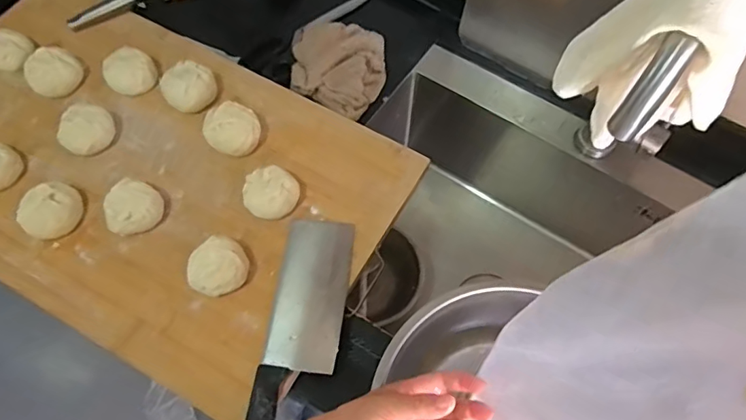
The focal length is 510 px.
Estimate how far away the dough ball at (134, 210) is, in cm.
59.4
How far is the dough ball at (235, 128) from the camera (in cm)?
63.8
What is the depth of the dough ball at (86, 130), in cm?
63.6
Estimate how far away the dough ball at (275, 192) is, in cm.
60.8
